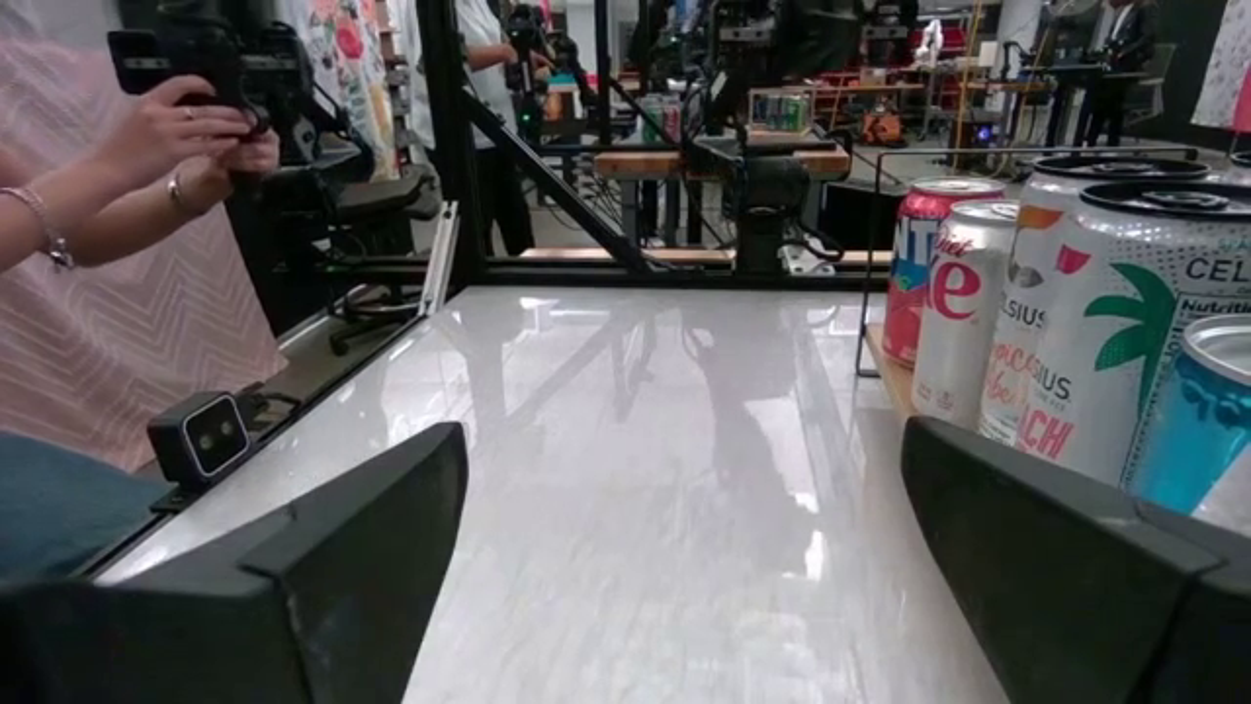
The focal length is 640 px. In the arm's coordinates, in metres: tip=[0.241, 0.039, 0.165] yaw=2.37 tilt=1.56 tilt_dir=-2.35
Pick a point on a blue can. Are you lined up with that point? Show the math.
Blue can: pixel (1201, 419)
Going straight down, the gripper lands: below the image
Offset right in the image ~ 0.116 m
Offset up in the image ~ 0.027 m
Image right, in the arm's axes = (cos(yaw), sin(yaw)) = (cos(2.37), sin(2.37)) = (-0.717, 0.697)
Image up, in the arm's axes = (-sin(yaw), cos(yaw)) = (-0.697, -0.717)
Move = offset right * image right + offset up * image up = 0.116 * (-0.717, 0.697) + 0.027 * (-0.697, -0.717) = (-0.102, 0.061) m
Goal = tip + move = (0.241, 0.039) + (-0.102, 0.061) = (0.139, 0.100) m
Distance to move = sqrt((-0.102)**2 + 0.061**2) = 0.119 m
Lined up (within 0.02 m)? 0.119 >= 0.02, so no
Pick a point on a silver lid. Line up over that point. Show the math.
Silver lid: pixel (1218, 335)
Going straight down, the gripper lands: below the image
Offset right in the image ~ 0.131 m
Offset up in the image ~ 0.045 m
Image right, in the arm's axes = (cos(yaw), sin(yaw)) = (cos(2.37), sin(2.37)) = (-0.717, 0.697)
Image up, in the arm's axes = (-sin(yaw), cos(yaw)) = (-0.697, -0.717)
Move = offset right * image right + offset up * image up = 0.131 * (-0.717, 0.697) + 0.045 * (-0.697, -0.717) = (-0.125, 0.059) m
Goal = tip + move = (0.241, 0.039) + (-0.125, 0.059) = (0.116, 0.098) m
Distance to move = sqrt((-0.125)**2 + 0.059**2) = 0.138 m
Lined up to begin with (within 0.02 m)? 0.138 >= 0.02, so no
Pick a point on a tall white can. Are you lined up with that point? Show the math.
Tall white can: pixel (1031, 306)
Going straight down, the gripper lands: below the image
Offset right in the image ~ 0.153 m
Offset up in the image ~ 0.147 m
Image right, in the arm's axes = (cos(yaw), sin(yaw)) = (cos(2.37), sin(2.37)) = (-0.717, 0.697)
Image up, in the arm's axes = (-sin(yaw), cos(yaw)) = (-0.697, -0.717)
Move = offset right * image right + offset up * image up = 0.153 * (-0.717, 0.697) + 0.147 * (-0.697, -0.717) = (-0.212, 0.001) m
Goal = tip + move = (0.241, 0.039) + (-0.212, 0.001) = (0.029, 0.040) m
Distance to move = sqrt((-0.212)**2 + 0.001**2) = 0.212 m
Lined up (within 0.02 m)? 0.212 >= 0.02, so no
